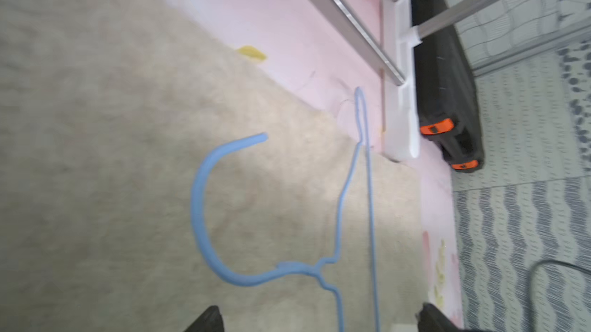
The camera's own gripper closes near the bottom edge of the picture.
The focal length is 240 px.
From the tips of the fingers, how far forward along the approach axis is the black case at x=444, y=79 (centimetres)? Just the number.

38.5

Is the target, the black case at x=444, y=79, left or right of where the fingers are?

right

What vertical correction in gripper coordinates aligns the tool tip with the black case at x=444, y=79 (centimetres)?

up 5.2

